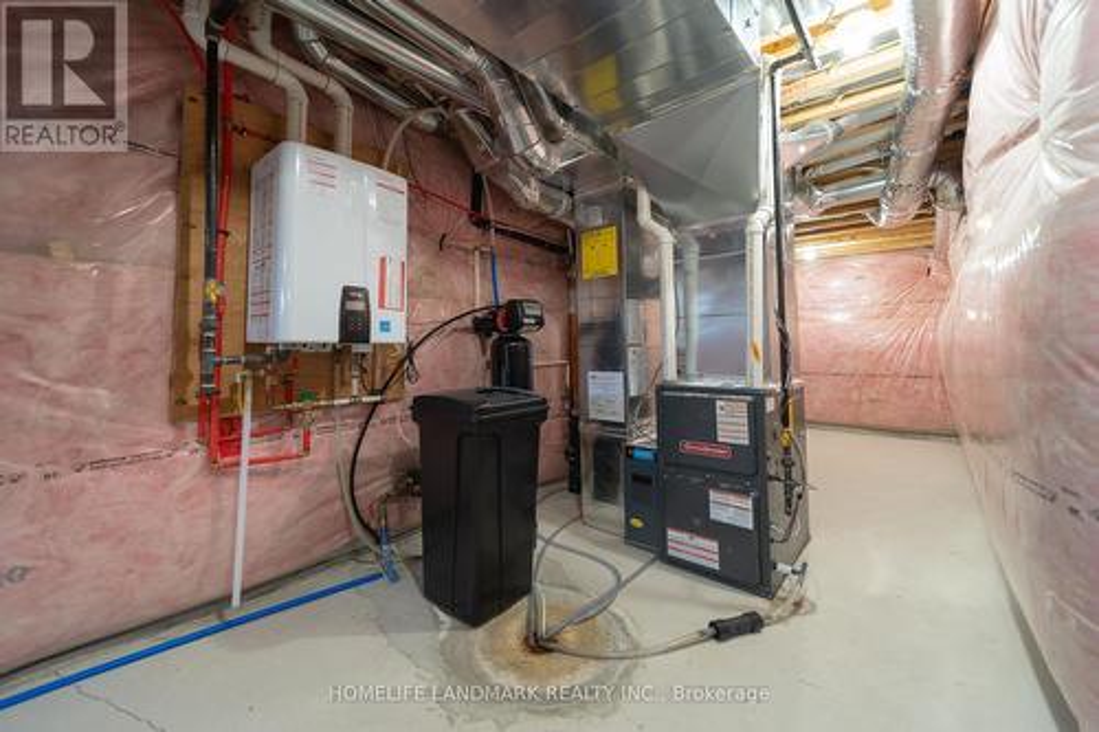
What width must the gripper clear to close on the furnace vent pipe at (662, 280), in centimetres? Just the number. 5.9
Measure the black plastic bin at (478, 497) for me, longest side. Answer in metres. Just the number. 0.830
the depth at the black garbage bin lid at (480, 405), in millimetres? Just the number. 1650
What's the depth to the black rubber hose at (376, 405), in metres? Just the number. 2.226
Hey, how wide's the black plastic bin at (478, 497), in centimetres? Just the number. 38.8
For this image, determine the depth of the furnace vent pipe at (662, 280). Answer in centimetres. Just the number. 218.2
